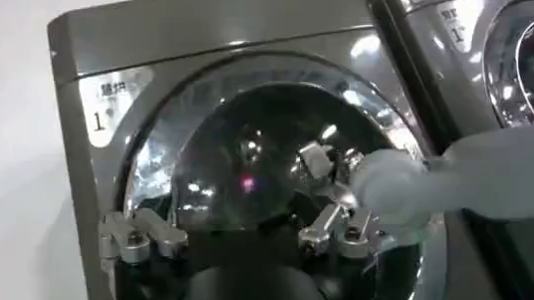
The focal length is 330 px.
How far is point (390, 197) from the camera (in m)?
0.35
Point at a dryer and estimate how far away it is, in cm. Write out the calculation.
Position in the image: (227, 83)
Edges: (70, 177), (421, 133)
Apparent size = sqrt((421 - 70)^2 + (177 - 133)^2) = 354 px
Actual size: about 57.7 cm
Depth = focal length * actual size / apparent size = 330 * 57.7 / 354 = 53.8 cm
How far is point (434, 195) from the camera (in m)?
0.33
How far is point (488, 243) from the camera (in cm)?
55.7
